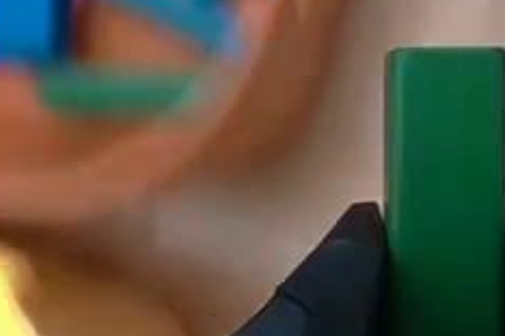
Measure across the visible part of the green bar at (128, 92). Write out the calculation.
True size ≈ 5.4 cm
Opposite edges: (37, 88), (190, 96)
Size in pixels = √((190 − 37)² + (96 − 88)²) = 153 px
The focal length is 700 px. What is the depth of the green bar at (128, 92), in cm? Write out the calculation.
Depth = focal length × true size / size in pixels = 700 × 5.4 / 153 = 24.7 cm
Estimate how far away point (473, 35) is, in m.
0.249
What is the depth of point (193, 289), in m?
0.246
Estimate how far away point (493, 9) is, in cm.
24.9
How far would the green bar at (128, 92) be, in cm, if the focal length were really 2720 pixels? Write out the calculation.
Depth = focal length × true size / size in pixels = 2720 × 5.4 / 153 = 96.0 cm
